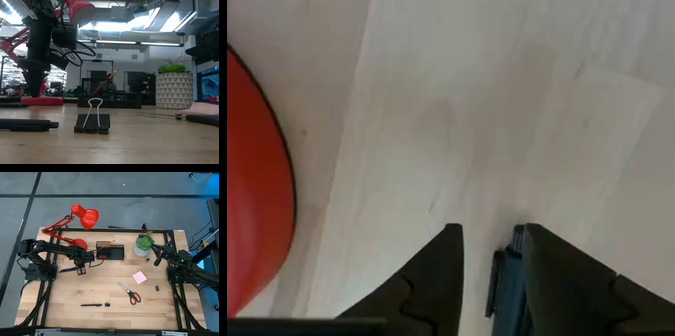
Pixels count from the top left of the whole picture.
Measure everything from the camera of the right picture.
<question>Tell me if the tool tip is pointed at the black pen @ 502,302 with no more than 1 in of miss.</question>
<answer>No</answer>
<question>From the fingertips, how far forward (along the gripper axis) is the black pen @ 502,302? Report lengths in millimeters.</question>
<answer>About 25 mm, forward only.</answer>
